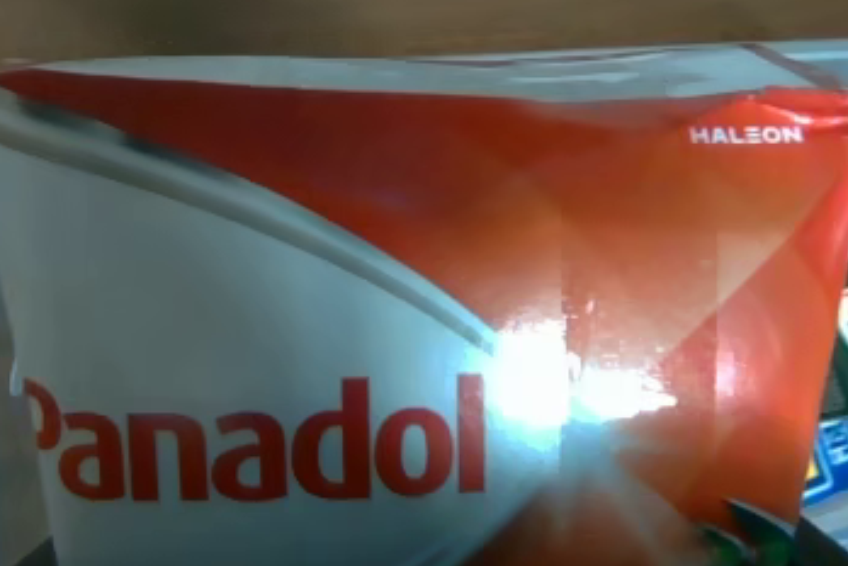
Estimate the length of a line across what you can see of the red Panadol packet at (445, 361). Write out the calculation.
Physical size: about 6.4 cm
Endpoints: (17, 369), (826, 355)
Size in pixels = sqrt((826 - 17)^2 + (369 - 355)^2) = 809 px
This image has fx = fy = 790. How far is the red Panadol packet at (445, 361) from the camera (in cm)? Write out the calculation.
Distance from the camera = focal length * physical size / size in pixels = 790 * 6.4 / 809 = 6.2 cm
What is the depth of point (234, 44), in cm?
26.5
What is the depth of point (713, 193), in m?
0.06
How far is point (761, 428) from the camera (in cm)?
6.4
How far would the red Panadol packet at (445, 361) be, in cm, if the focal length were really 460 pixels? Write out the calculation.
Distance from the camera = focal length * physical size / size in pixels = 460 * 6.4 / 809 = 3.6 cm
